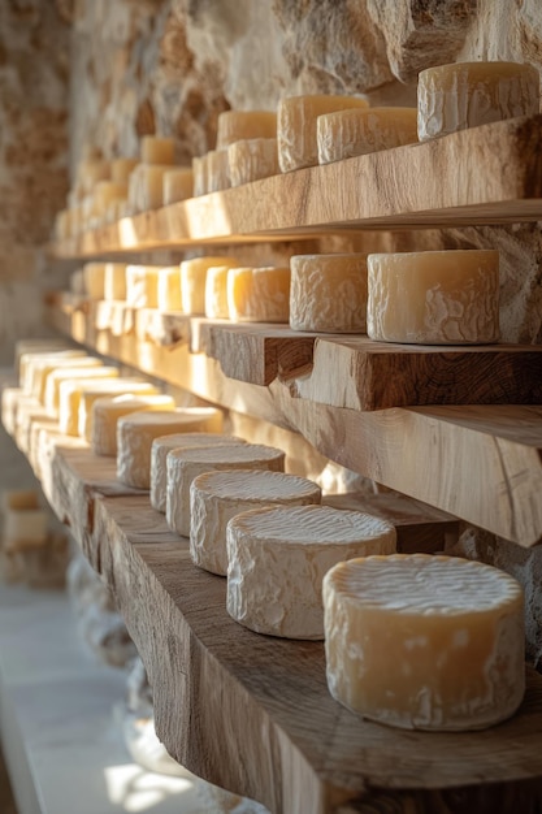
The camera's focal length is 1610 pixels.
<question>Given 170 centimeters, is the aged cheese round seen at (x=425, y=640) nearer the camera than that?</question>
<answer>Yes</answer>
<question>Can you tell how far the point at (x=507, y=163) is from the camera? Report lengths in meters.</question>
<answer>The depth is 0.947 meters.</answer>
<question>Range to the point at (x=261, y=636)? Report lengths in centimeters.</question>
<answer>About 111.0 centimeters.</answer>
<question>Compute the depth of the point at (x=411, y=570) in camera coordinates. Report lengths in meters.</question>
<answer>Looks like 1.043 meters.</answer>
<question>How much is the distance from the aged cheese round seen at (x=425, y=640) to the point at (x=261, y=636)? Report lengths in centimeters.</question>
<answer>Around 19.1 centimeters.</answer>
